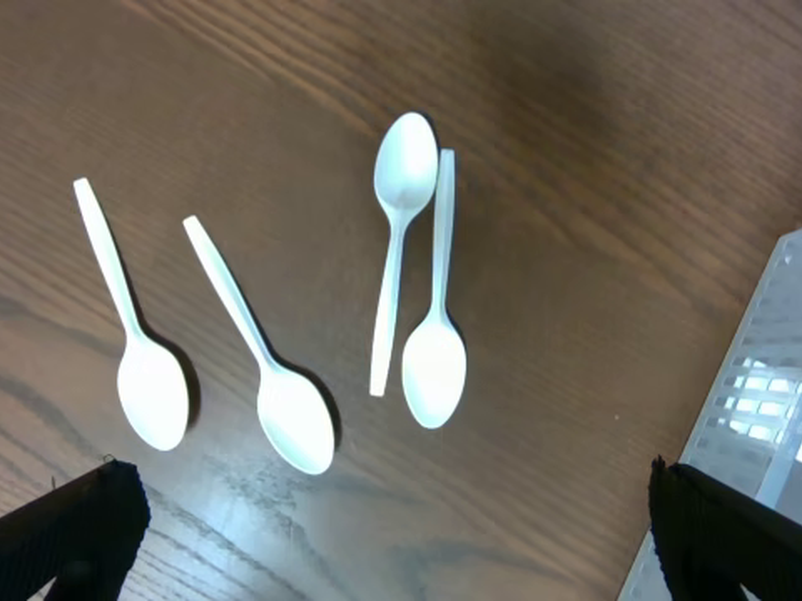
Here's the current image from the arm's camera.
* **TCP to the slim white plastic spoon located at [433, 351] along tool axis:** 20.3 centimeters
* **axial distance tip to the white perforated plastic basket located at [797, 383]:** 15.2 centimeters
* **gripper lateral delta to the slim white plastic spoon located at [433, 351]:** right by 2.5 centimeters
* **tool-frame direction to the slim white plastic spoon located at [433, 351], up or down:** down
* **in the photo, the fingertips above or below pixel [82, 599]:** above
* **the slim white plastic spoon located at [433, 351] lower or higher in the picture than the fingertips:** higher
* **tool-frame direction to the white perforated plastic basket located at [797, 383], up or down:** down
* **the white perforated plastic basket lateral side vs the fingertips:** right
